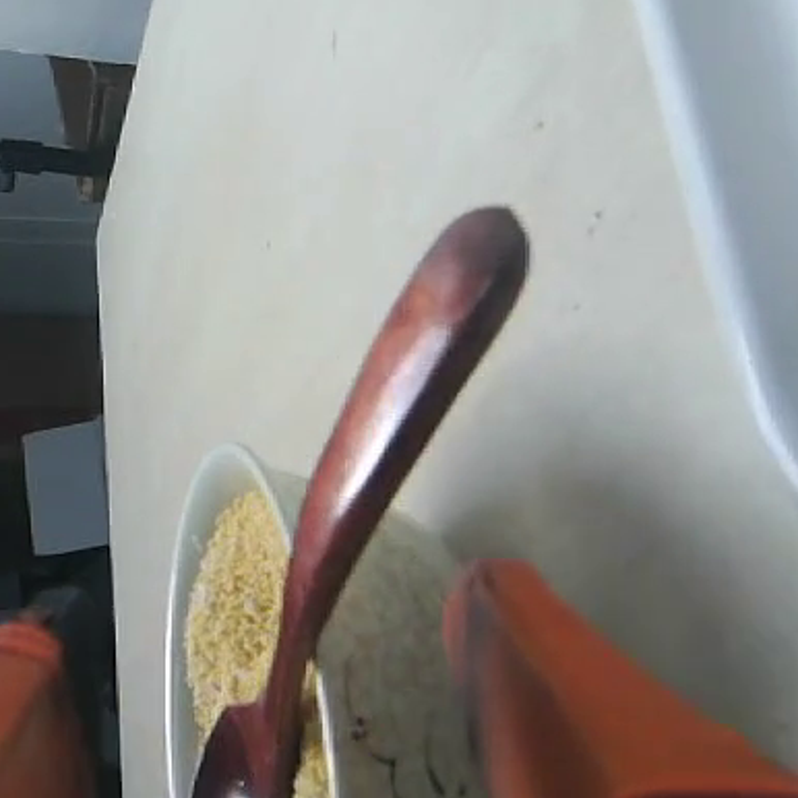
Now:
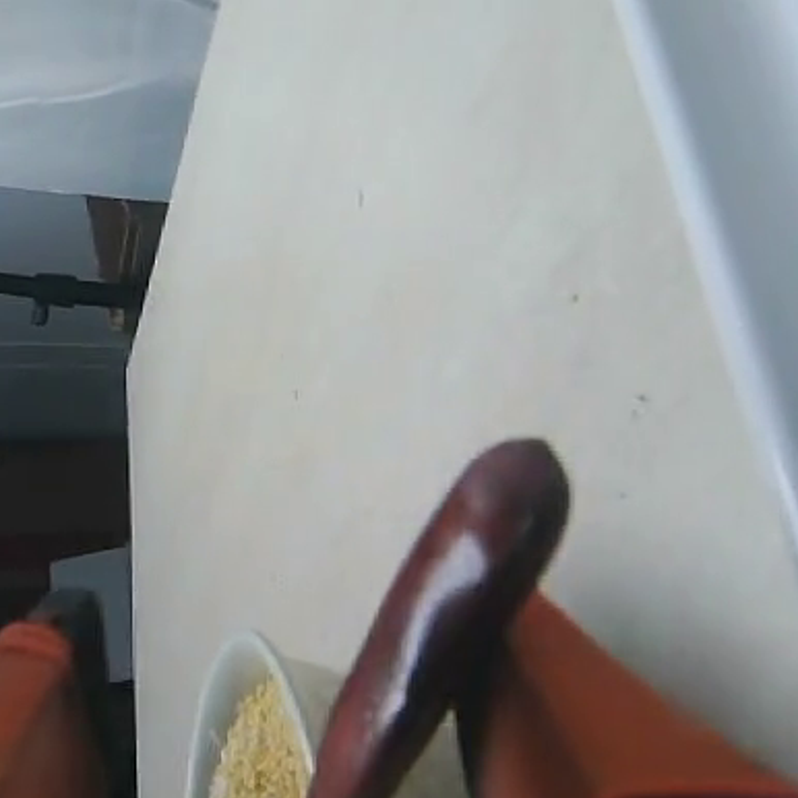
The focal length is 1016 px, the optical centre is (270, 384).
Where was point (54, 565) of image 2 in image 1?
[27, 438]
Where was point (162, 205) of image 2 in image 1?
[129, 68]
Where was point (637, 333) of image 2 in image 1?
[596, 154]
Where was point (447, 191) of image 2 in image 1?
[420, 28]
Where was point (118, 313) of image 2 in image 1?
[86, 181]
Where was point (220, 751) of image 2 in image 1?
[200, 560]
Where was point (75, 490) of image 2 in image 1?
[45, 366]
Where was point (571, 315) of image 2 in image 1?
[536, 142]
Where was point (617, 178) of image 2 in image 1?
[583, 4]
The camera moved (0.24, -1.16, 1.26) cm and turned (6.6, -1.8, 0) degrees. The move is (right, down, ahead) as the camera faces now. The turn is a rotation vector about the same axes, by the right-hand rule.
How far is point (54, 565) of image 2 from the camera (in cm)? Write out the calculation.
Same point in image 1: (27, 438)
Lens distortion: small
Without the rotation = (27, 438) rotated by (-6.6, 1.8, 0) degrees = (58, 556)
Disparity in y = 556 - 565 = -9 px, too small to triangulate
Depth ≈ 148.2 cm
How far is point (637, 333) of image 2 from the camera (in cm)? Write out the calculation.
Same point in image 1: (596, 154)
Lens distortion: small
Without the rotation = (596, 154) rotated by (-6.6, 1.8, 0) degrees = (625, 273)
Disparity in y = 273 - 333 = -60 px
Pixels from centre = 273 - 384 = -111 px
Depth = (focal length · move down - pixels from centre · move ahead) / disparity = (1016 · (-1.16) - (-111) · 1.26) / (-60) = (-1178.56 - (-139.86)) / (-60) = -1038.7 / (-60) = 17.3 cm
